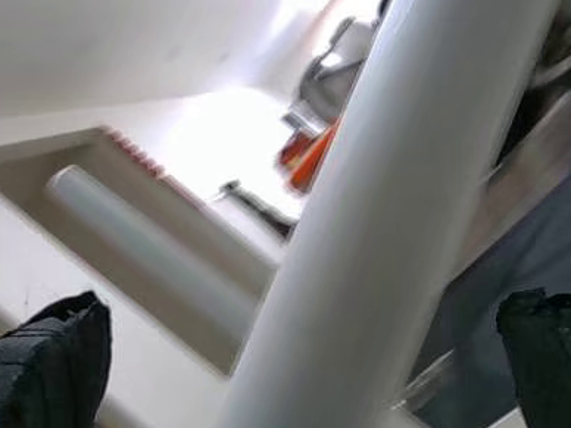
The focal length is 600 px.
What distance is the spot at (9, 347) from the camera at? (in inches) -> About 3.1 in
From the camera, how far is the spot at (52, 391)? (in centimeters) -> About 7.8 cm
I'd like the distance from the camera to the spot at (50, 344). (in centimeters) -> About 8.0 cm
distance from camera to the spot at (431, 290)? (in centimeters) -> About 9.1 cm
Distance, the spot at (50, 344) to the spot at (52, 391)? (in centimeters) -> About 0.6 cm
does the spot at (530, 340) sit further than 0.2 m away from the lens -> No
